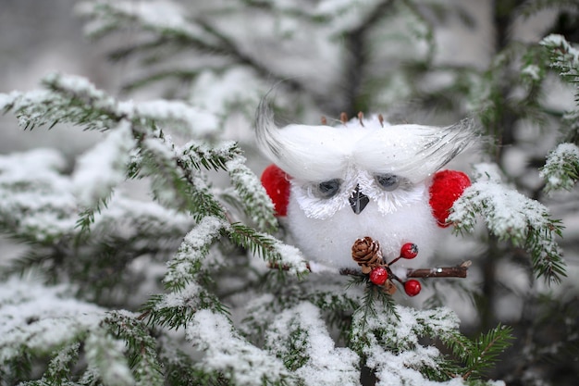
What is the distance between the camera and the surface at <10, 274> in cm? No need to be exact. 39 centimetres
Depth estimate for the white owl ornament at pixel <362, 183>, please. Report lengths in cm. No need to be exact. 32 centimetres
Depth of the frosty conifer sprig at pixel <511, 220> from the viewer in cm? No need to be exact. 27 centimetres
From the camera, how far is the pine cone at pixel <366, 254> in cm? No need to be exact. 31 centimetres
